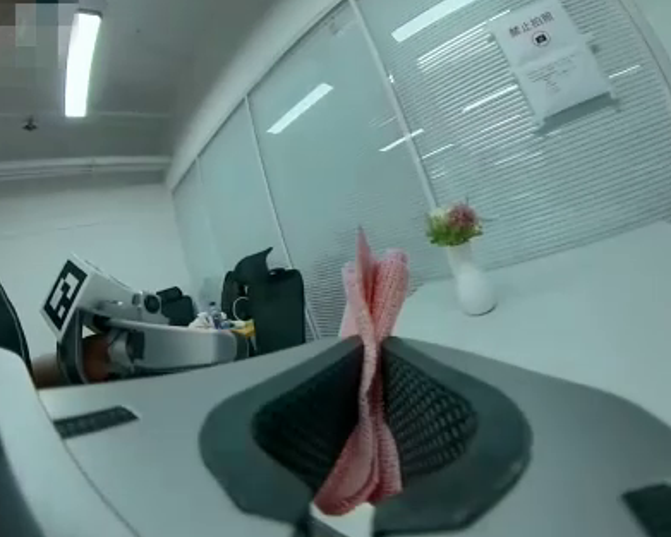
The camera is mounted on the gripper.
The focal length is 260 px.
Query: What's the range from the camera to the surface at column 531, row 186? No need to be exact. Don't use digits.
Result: eight hundred thirty-one millimetres
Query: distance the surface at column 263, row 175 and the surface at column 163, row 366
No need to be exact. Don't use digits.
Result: two thousand two millimetres
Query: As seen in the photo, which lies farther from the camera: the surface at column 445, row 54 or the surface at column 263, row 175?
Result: the surface at column 263, row 175
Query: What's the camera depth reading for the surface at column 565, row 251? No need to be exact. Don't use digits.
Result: seven hundred sixty-seven millimetres
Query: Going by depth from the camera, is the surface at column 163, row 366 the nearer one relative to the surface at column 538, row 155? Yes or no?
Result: yes
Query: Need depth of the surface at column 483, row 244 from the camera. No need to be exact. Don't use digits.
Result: one thousand twenty-six millimetres
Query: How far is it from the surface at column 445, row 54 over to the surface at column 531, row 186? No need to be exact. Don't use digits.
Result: seven hundred forty-two millimetres
